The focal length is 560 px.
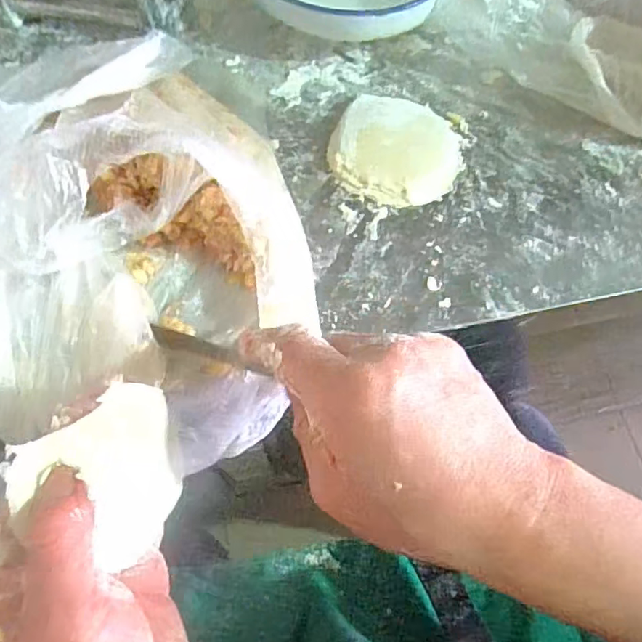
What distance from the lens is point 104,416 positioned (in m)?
0.234

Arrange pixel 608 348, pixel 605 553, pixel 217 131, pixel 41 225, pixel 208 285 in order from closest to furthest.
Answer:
pixel 605 553
pixel 41 225
pixel 217 131
pixel 208 285
pixel 608 348

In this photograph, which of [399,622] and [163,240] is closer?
[163,240]

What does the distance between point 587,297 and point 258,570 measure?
373 millimetres

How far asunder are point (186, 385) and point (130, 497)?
0.228ft

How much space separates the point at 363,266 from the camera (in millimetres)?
343

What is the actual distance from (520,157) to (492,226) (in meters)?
0.064

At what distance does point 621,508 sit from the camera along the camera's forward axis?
22.1cm

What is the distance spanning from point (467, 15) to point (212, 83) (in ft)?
0.623

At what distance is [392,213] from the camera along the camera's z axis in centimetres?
35.9

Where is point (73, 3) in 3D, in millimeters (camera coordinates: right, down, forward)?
(-200, -257, 452)

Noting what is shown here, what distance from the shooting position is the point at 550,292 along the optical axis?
1.100 ft

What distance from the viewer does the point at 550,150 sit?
383 millimetres

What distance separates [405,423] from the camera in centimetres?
20.7

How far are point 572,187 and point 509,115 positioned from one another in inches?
2.85

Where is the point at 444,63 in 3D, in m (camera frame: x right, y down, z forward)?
(0.093, -0.194, 0.420)

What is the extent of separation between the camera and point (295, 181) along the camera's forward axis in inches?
14.59

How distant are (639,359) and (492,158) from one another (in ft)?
2.323

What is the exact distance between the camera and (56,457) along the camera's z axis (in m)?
0.220

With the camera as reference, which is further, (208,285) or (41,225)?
(208,285)

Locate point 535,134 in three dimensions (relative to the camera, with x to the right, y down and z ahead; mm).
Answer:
(150, -130, 390)

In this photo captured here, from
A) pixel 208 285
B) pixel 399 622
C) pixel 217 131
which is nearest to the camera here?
pixel 217 131

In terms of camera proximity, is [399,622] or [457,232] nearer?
[457,232]
